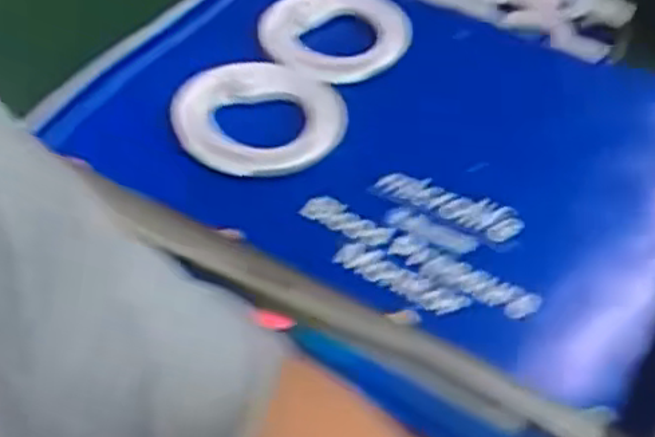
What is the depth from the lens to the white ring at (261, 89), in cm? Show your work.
Opposite edges: (170, 118), (347, 118)
True span parallel to the image plane: about 14.9 cm
Apparent span = 347 - 170 = 177 px
Focal length: about 840 px
Depth = focal length * true span / apparent span = 840 * 14.9 / 177 = 70.7 cm
